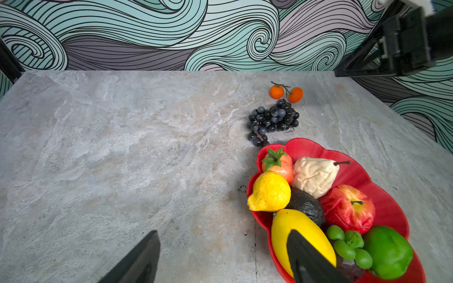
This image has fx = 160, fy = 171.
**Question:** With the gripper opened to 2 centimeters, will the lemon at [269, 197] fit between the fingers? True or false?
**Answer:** False

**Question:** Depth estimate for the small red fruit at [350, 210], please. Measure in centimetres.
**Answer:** 23.1 centimeters

